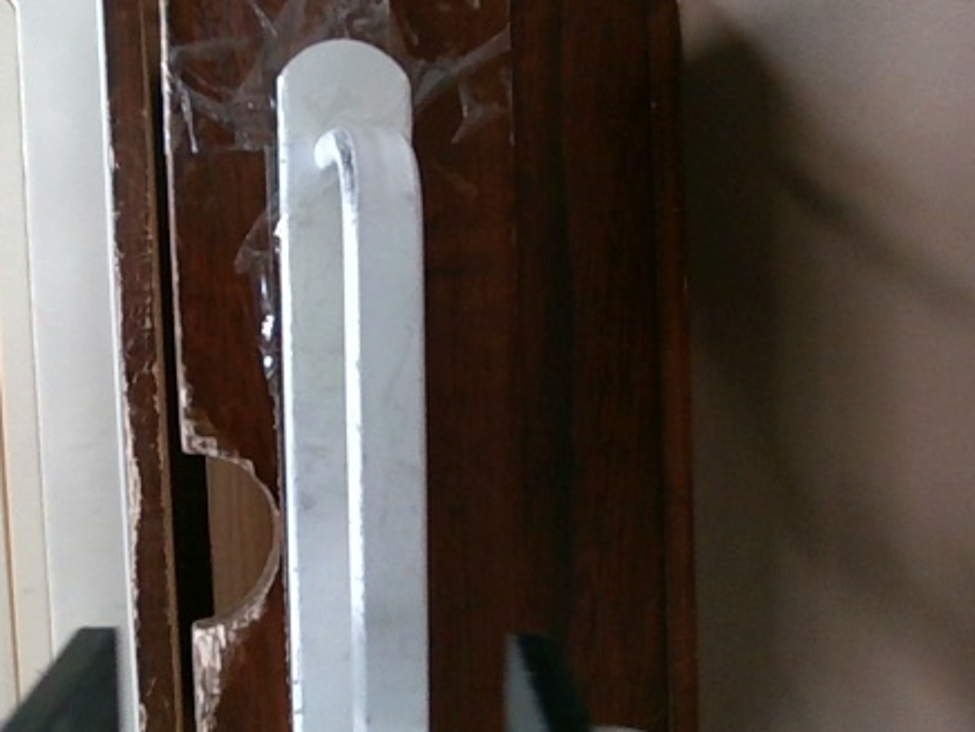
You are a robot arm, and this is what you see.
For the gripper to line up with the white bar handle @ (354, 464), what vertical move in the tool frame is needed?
0.030 m up in the wrist view.
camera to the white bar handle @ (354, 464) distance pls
The camera is 0.158 m from the white bar handle @ (354, 464).
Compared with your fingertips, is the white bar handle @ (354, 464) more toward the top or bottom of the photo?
The white bar handle @ (354, 464) is closer to the top edge than the fingertips.
